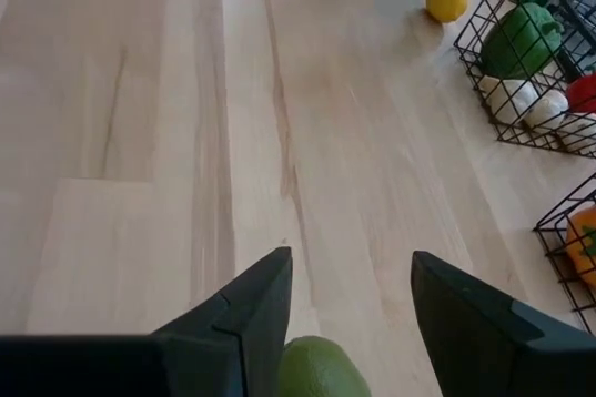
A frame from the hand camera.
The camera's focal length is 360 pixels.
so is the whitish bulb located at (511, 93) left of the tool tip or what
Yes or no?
no
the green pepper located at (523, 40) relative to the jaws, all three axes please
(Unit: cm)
right by 21.8 centimeters / up by 8.6 centimeters / forward by 35.0 centimeters
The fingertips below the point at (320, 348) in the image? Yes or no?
no
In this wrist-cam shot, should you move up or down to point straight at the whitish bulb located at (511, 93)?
up
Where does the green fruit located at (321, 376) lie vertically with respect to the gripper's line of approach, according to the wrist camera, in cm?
down by 7.2 centimeters
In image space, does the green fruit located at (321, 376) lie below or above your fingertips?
below
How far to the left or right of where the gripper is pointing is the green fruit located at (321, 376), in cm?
left by 1.1 centimeters
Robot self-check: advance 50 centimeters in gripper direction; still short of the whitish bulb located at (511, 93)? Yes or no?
no
